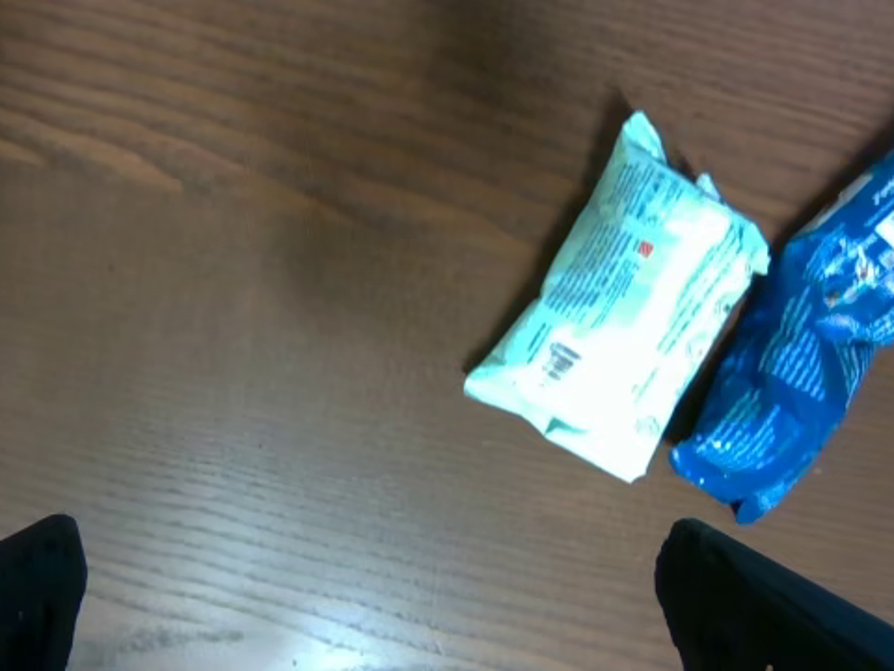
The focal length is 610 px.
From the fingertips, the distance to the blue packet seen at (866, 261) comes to twenty-six centimetres.
